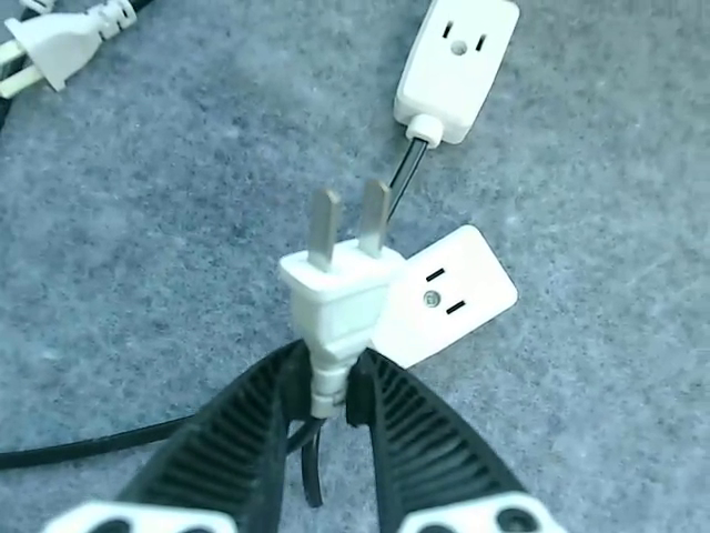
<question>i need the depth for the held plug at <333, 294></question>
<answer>Looks like 0.10 m.</answer>
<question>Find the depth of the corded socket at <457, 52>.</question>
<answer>The depth is 0.17 m.</answer>
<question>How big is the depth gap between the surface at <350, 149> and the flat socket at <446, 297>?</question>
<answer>About 0.02 m.</answer>
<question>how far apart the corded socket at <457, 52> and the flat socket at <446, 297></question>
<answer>Around 0.08 m, point to point.</answer>
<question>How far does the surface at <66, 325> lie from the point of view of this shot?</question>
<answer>Looks like 0.16 m.</answer>
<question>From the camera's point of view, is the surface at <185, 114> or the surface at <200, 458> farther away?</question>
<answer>That's the surface at <185, 114>.</answer>
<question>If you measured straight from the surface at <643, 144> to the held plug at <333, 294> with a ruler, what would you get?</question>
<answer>It's about 0.15 m.</answer>
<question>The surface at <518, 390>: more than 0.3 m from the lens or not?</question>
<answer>Nope</answer>
